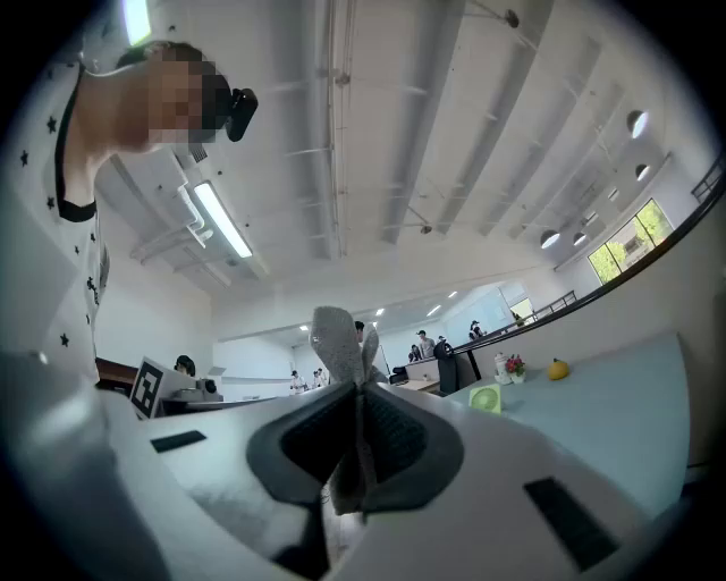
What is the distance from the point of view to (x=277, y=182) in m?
1.83

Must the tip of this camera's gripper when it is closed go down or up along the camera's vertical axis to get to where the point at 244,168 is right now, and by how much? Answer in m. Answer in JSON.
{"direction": "up", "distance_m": 1.574}

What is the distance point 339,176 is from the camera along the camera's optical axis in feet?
6.10

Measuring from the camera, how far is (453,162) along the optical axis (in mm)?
2236

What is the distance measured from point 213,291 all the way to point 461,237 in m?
5.75

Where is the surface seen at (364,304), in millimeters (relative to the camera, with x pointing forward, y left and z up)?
(2992, -18, -192)

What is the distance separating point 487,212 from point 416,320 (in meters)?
3.67

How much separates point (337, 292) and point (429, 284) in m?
1.80

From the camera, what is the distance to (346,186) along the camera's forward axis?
86.21 inches

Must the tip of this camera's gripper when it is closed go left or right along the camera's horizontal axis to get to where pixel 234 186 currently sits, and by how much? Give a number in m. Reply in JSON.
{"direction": "left", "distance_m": 1.656}

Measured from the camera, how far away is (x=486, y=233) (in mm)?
3820

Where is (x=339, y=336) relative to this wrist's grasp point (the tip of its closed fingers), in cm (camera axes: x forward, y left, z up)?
(0.7, 0.9, 2.4)

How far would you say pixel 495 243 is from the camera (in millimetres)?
3888

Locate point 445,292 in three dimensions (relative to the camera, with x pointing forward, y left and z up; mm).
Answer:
(3239, -1646, 34)

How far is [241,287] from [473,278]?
15.941 feet

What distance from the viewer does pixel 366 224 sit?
304.8 centimetres

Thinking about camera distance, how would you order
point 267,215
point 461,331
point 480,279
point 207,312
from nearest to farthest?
point 267,215, point 207,312, point 480,279, point 461,331

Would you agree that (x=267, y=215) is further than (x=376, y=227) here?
No

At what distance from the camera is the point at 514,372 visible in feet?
2.05

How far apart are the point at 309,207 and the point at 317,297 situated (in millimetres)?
1515

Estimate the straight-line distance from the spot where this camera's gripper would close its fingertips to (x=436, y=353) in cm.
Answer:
162.3

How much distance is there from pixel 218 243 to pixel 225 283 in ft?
3.07

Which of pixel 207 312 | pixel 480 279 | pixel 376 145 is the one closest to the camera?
pixel 376 145

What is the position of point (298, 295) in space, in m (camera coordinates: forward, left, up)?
(2.953, 1.168, -0.031)

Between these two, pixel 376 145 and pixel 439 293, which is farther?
pixel 439 293

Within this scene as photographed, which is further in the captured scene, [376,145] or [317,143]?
[376,145]

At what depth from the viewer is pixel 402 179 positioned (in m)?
2.38
